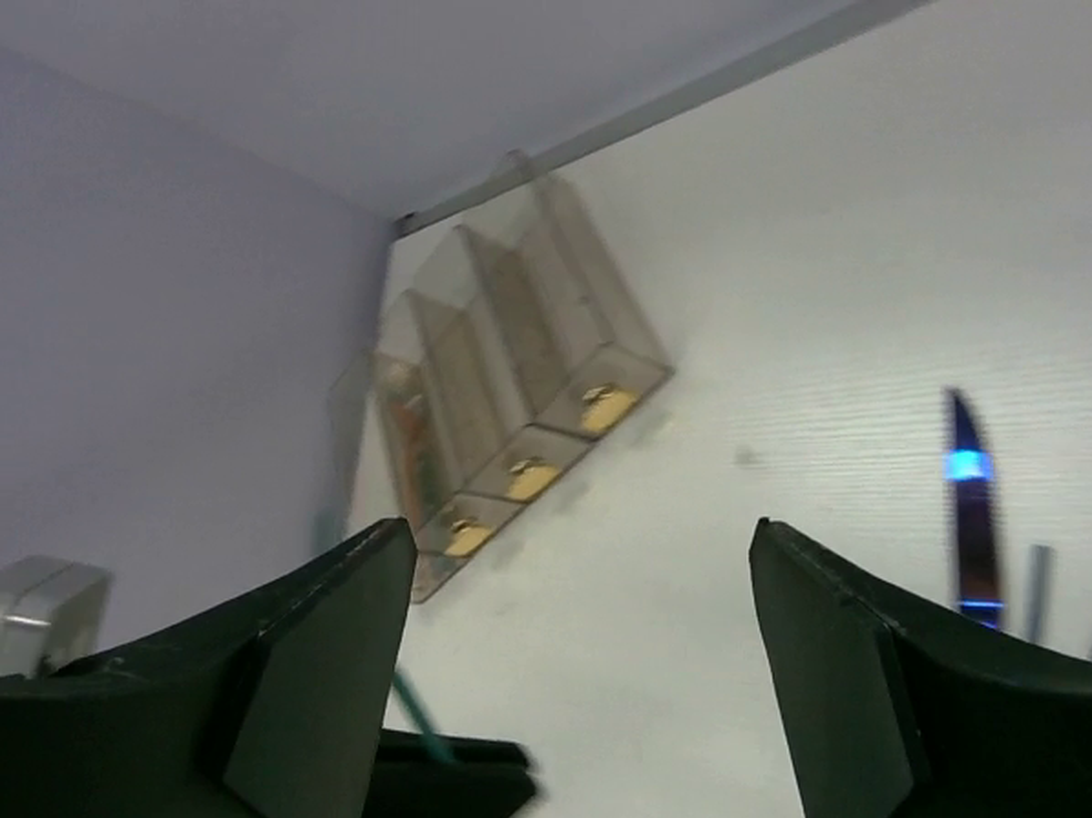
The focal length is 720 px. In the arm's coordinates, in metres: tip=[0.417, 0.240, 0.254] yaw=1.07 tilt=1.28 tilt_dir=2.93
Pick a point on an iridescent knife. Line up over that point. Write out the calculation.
Iridescent knife: pixel (972, 512)
Spot straight below the gripper: (975, 602)
Offset right in the image ≈ 0.005 m
Offset up in the image ≈ 0.040 m
Image right, in the arm's axes = (cos(yaw), sin(yaw)) = (cos(1.07), sin(1.07)) = (0.480, 0.877)
Image up, in the arm's axes = (-sin(yaw), cos(yaw)) = (-0.877, 0.480)
Move = offset right × image right + offset up × image up = 0.005 × (0.480, 0.877) + 0.040 × (-0.877, 0.480) = (-0.033, 0.024) m
New position = tip + move = (0.417, 0.240) + (-0.033, 0.024) = (0.384, 0.264) m
Length of the move = √((-0.033)² + 0.024²) = 0.041 m
Lined up before the move (within 0.02 m)? 0.041 ≥ 0.02, so no
